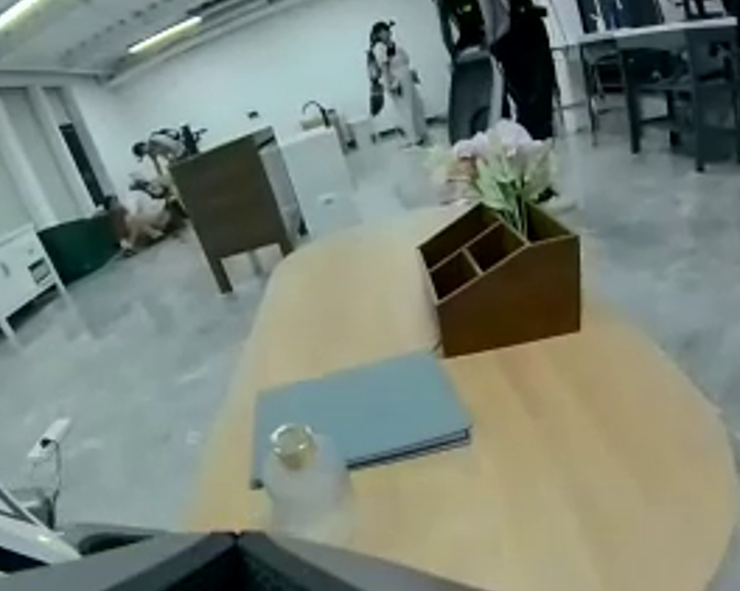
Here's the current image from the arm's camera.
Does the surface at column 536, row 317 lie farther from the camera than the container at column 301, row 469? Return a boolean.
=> True
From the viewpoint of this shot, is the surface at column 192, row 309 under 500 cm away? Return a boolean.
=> True
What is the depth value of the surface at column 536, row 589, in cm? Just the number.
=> 25.1
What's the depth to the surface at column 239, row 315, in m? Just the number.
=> 1.895
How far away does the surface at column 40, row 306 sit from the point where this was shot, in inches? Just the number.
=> 128.5
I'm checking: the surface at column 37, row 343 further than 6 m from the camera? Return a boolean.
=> False
